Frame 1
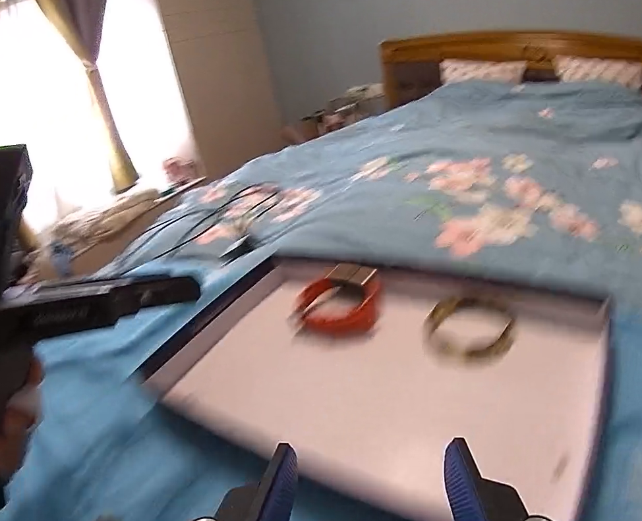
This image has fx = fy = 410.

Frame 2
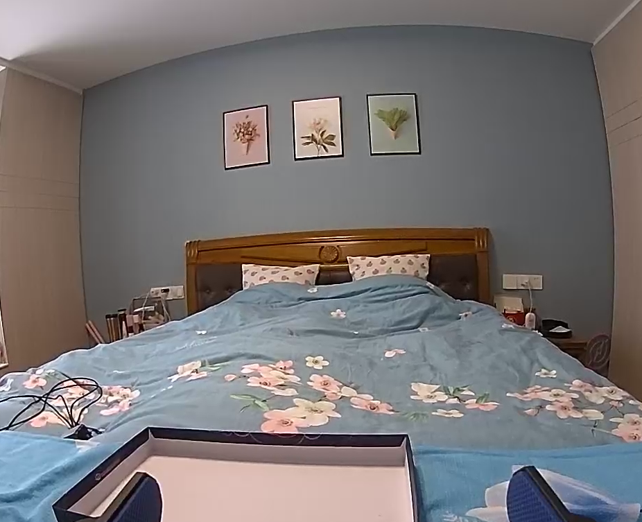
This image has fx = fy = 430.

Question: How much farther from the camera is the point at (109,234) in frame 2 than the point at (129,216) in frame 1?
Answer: 63.1 cm

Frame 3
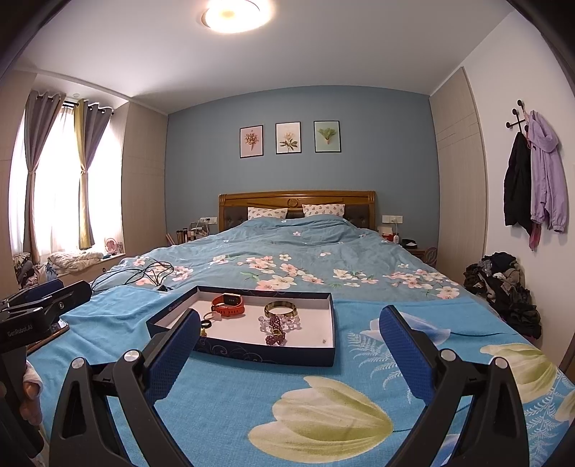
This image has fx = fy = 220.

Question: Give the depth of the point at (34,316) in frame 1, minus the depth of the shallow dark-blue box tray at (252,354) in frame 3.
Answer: -11.4 cm

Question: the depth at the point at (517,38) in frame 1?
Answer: 172.9 cm

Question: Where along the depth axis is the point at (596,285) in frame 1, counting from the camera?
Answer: 38.6 cm

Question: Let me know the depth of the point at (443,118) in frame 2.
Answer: 242.5 cm

